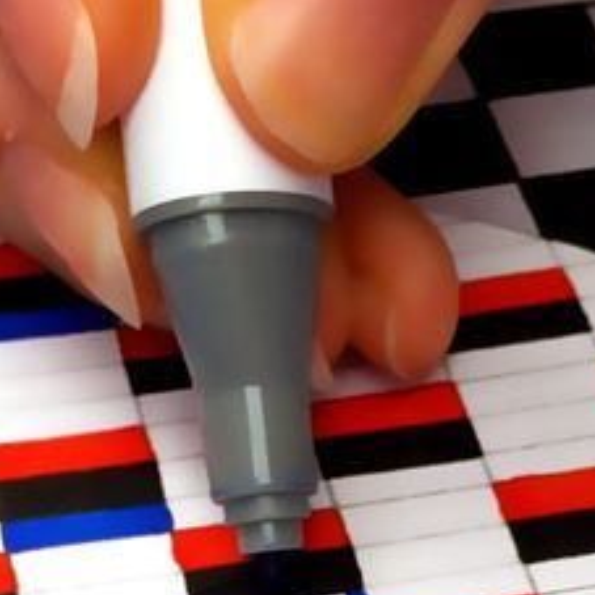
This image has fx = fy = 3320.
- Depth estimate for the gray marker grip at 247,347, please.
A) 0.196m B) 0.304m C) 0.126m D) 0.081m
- A
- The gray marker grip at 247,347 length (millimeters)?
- 21mm
